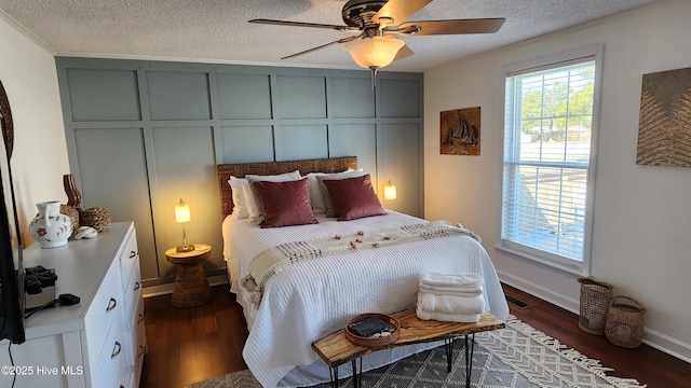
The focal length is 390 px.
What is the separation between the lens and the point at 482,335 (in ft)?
9.46

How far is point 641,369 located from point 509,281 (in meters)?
1.45

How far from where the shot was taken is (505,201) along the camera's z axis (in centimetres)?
383

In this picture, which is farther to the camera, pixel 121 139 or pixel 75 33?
pixel 121 139

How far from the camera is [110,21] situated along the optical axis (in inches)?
98.7

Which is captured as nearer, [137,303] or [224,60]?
[137,303]

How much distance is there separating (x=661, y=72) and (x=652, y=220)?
0.98 m

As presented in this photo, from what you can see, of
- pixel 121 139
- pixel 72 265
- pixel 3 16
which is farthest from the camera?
pixel 121 139

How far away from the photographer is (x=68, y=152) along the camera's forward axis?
3469 millimetres

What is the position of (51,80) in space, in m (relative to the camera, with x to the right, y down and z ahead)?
(-2.44, -0.94, 3.21)

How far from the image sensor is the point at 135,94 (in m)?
3.65

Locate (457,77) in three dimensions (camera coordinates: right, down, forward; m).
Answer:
(1.24, -1.30, 4.30)

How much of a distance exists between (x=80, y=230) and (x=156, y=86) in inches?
76.8

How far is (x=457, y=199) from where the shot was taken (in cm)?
446

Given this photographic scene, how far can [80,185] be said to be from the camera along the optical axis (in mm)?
3564

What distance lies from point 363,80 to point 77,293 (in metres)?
3.80

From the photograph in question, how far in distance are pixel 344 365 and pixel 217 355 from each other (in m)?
0.97

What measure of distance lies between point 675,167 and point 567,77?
1.06 metres

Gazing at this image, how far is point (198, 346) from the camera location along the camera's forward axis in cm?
289

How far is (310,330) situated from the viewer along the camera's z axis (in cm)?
219

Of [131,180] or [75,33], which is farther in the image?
[131,180]

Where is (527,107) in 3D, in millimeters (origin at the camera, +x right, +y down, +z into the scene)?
(1654, -790, 3520)

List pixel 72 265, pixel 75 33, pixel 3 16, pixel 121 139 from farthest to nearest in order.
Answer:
pixel 121 139
pixel 75 33
pixel 3 16
pixel 72 265
